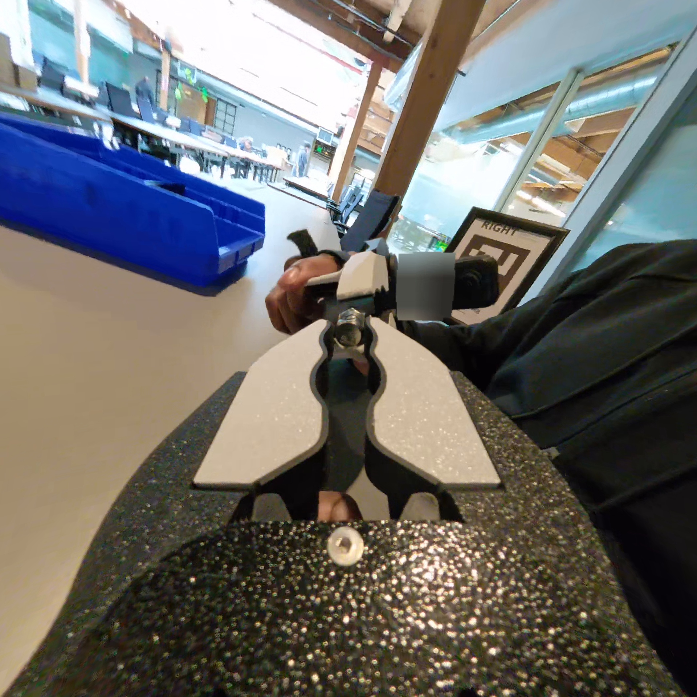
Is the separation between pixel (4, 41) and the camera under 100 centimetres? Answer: no
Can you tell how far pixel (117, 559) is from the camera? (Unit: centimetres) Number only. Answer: 5.1
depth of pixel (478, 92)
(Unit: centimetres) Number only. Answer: 384.7
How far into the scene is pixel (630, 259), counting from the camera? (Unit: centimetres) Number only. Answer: 31.6
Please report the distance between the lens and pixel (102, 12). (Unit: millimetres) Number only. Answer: 4531
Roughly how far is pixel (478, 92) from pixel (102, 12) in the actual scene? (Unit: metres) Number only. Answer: 5.855
